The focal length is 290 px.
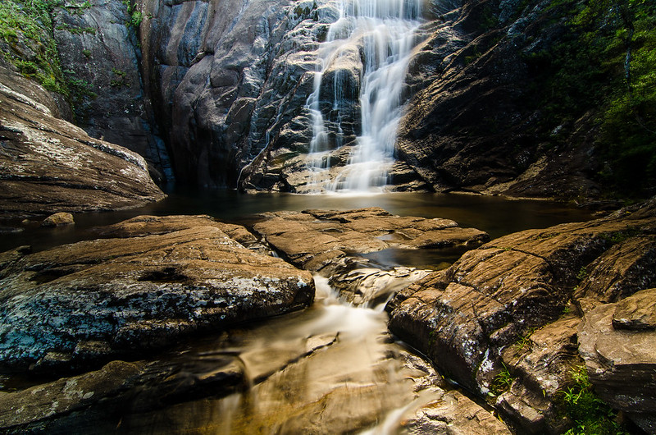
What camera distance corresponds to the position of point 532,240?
14.2ft

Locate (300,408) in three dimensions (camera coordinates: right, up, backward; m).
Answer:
(-0.26, -1.81, -2.76)

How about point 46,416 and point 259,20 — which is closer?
point 46,416

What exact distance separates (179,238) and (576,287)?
6781 mm

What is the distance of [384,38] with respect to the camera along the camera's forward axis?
24.9 metres

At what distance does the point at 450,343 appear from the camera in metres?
3.12

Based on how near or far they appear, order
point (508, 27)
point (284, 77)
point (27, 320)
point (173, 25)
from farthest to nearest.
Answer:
1. point (173, 25)
2. point (284, 77)
3. point (508, 27)
4. point (27, 320)

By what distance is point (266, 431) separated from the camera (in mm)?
2537

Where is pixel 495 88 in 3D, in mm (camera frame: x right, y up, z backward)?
(10284, 7920, -17812)

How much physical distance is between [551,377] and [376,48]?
27446mm

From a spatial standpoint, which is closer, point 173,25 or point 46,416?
point 46,416

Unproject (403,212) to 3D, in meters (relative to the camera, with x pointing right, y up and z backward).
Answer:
(3.13, 0.22, -12.12)

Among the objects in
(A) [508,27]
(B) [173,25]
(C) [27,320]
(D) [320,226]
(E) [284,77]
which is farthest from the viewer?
(B) [173,25]

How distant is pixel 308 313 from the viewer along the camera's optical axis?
4.49 meters

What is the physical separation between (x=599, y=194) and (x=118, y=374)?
52.3ft

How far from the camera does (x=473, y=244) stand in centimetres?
702

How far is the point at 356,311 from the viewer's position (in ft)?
15.0

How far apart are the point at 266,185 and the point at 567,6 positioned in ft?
71.6

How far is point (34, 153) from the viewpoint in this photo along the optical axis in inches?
529

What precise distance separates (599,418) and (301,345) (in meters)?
2.82

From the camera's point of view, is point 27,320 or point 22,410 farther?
point 27,320

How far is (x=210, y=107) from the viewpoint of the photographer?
29422 millimetres

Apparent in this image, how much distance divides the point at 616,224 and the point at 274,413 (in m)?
5.37
